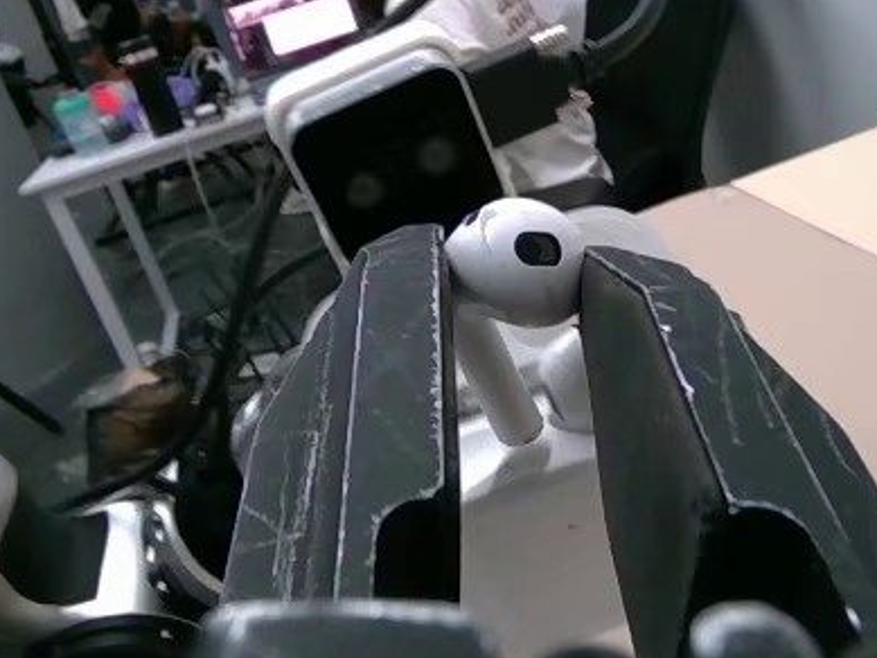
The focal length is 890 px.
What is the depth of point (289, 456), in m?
0.063
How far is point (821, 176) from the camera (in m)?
0.739
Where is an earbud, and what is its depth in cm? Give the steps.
Position in the image: (517, 253)
Edges: (515, 199), (515, 323)
Span in the image = 323 − 199 = 124 px
True span ≈ 1.5 cm
Distance from the camera = focal length × true span / span in the image = 890 × 1.5 / 124 = 10.8 cm
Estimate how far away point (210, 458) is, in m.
0.314
